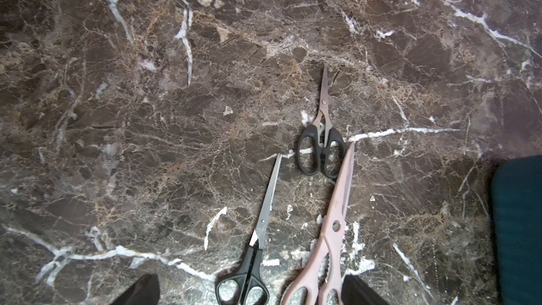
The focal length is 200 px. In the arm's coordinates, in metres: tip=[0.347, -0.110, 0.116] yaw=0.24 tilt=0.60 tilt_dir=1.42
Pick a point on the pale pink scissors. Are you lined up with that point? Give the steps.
Pale pink scissors: pixel (325, 256)
Where the gripper would land, going straight down: (222, 236)
Error right in the picture ≈ 0.108 m
Error up in the picture ≈ -0.024 m
Picture right, in the arm's axes = (cos(yaw), sin(yaw)) = (cos(0.24), sin(0.24)) = (0.971, 0.238)
Picture up, in the arm's axes = (-sin(yaw), cos(yaw)) = (-0.238, 0.971)
Move = error right × picture right + error up × picture up = 0.108 × (0.971, 0.238) + (-0.024) × (-0.238, 0.971) = (0.111, 0.002) m
New position = tip + move = (0.347, -0.110) + (0.111, 0.002) = (0.458, -0.108) m
Length of the move = √(0.111² + 0.002²) = 0.111 m
Lined up (within 0.02 m)? 0.111 ≥ 0.02, so no
